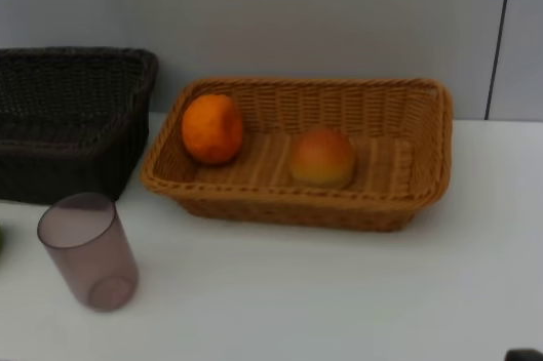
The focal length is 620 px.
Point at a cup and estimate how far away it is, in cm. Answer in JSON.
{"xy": [90, 249], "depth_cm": 51.7}
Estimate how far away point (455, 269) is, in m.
0.56
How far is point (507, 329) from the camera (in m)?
0.50
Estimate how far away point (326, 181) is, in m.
0.62
